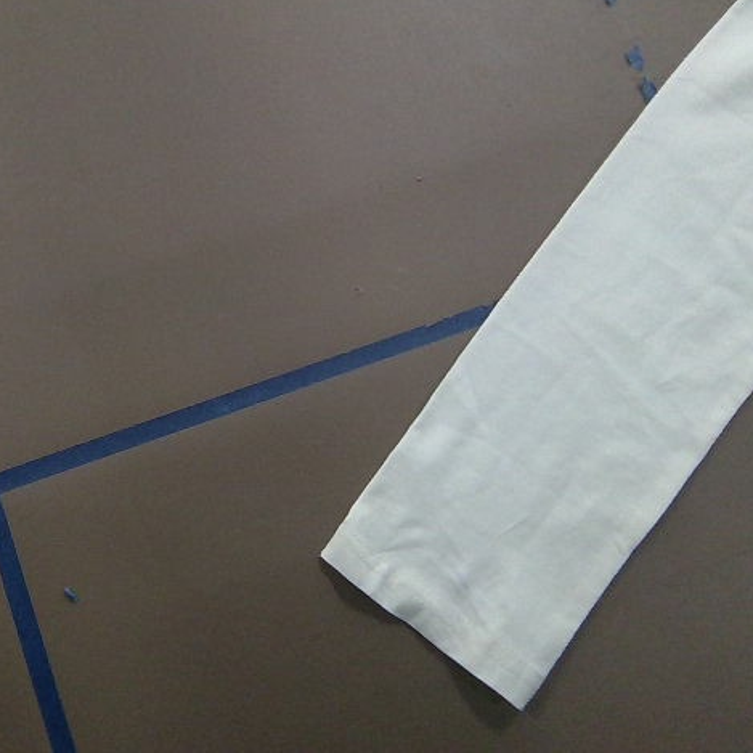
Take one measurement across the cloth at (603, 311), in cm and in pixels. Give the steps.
Actual span ≈ 12.8 cm
Opposite edges: (532, 259), (736, 408)
Span in the image = sqrt((736 - 532)^2 + (408 - 259)^2) = 253 px
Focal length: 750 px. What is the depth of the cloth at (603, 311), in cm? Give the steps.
Distance = focal length * actual span / span in the image = 750 * 12.8 / 253 = 37.9 cm
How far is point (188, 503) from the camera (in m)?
0.359
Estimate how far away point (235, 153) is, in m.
0.390
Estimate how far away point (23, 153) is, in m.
0.384
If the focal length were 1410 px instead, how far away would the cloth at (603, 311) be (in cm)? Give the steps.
Distance = focal length * actual span / span in the image = 1410 * 12.8 / 253 = 71.3 cm
